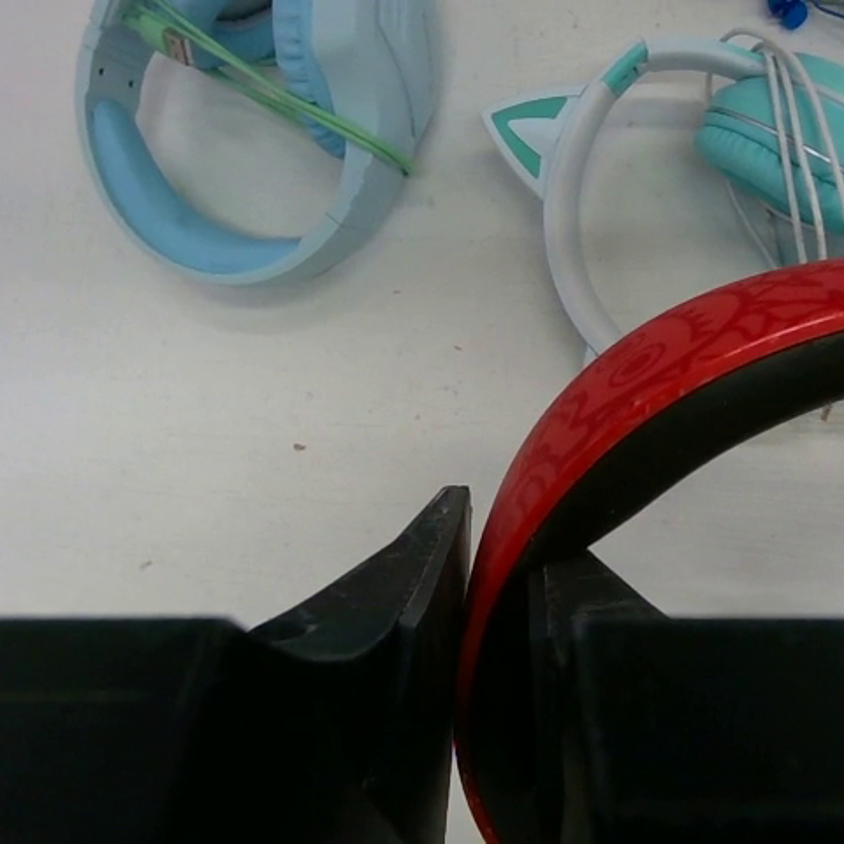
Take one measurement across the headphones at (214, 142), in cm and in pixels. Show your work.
True size ≈ 17.8 cm
Edges: (81, 142), (417, 142)
Size in the image = 417 - 81 = 336 px
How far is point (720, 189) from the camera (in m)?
0.347
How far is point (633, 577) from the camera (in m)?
0.349
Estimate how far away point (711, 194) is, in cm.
34.8
